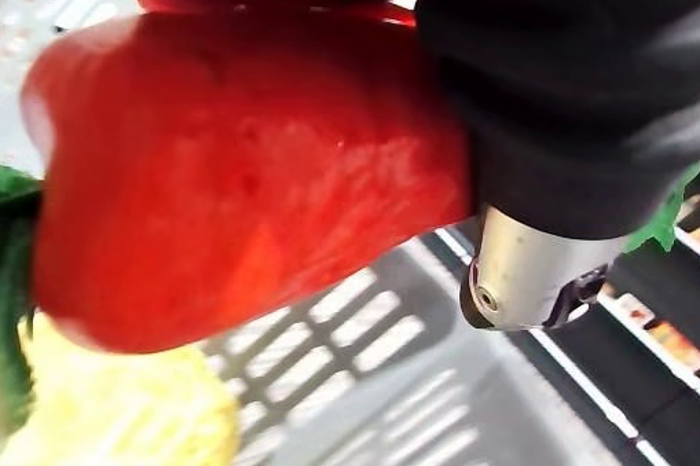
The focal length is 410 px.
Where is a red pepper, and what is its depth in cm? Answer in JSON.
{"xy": [241, 153], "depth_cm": 5.8}
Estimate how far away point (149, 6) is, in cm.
8.1
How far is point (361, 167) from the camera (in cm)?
6.7
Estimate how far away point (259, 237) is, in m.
0.062
